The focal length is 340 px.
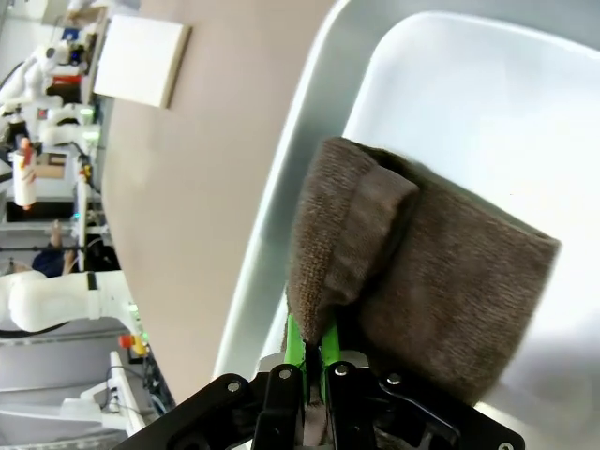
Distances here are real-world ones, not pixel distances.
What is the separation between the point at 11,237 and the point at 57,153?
281.5 cm

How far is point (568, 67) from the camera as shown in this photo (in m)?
0.084

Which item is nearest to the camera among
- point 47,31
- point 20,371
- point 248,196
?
point 248,196

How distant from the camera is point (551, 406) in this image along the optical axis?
0.089 m

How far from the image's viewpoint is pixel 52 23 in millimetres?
3571

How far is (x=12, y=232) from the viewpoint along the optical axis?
152.70 inches

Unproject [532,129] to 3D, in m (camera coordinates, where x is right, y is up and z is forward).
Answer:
(0.083, 0.037, 0.099)

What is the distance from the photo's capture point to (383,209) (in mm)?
114

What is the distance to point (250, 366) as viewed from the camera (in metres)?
0.226

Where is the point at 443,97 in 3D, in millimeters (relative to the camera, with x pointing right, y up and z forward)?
(60, 56, 126)

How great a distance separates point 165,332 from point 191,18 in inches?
15.34

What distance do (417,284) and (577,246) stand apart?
0.060 meters

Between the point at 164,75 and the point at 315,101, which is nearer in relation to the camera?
the point at 315,101

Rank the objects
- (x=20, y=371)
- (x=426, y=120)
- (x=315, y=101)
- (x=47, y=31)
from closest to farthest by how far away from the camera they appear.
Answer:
(x=426, y=120)
(x=315, y=101)
(x=20, y=371)
(x=47, y=31)

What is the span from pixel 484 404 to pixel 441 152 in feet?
0.335

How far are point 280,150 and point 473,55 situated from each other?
0.334ft

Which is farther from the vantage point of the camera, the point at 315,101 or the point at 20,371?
the point at 20,371

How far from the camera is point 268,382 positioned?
94 millimetres

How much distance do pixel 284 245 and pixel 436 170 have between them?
9.2 cm

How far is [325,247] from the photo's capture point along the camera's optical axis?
4.71 inches

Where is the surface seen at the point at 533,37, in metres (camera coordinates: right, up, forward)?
(0.088, 0.073, 0.092)

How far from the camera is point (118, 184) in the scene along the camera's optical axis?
0.612 metres

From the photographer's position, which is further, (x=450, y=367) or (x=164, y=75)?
(x=164, y=75)
